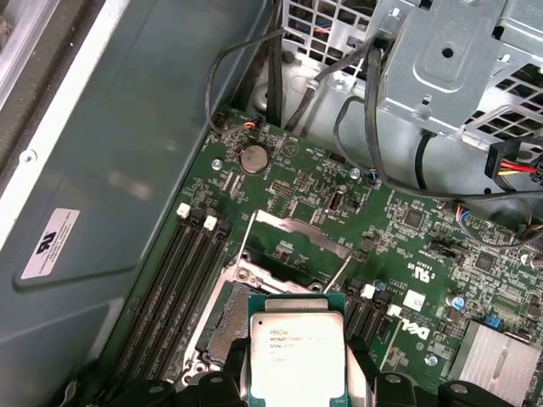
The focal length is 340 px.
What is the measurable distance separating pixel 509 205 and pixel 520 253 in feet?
0.125

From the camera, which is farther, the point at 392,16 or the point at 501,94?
the point at 501,94

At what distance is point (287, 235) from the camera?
0.792ft

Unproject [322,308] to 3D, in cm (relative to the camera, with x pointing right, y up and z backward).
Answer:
(2.4, -4.6, -15.4)

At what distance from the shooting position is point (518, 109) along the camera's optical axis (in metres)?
0.210

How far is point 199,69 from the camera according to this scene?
7.66 inches

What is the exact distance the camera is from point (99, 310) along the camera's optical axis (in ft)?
0.686

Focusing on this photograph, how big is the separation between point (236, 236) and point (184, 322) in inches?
2.75

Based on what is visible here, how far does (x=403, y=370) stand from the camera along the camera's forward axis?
0.759 feet

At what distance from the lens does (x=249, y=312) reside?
0.503 ft

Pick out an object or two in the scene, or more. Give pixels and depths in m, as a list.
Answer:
- metal drive cage [441, 59]: 0.166 m
- cpu cover [301, 231]: 0.241 m
- case wall [128, 153]: 0.160 m

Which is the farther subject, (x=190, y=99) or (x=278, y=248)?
(x=278, y=248)

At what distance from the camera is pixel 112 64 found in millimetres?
121

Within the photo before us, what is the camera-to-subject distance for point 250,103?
0.875ft

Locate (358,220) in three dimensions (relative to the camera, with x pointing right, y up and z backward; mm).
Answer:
(63, -8, -241)

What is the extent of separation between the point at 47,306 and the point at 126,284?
0.260 feet

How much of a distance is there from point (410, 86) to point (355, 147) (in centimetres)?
9.6

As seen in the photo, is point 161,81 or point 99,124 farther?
point 161,81
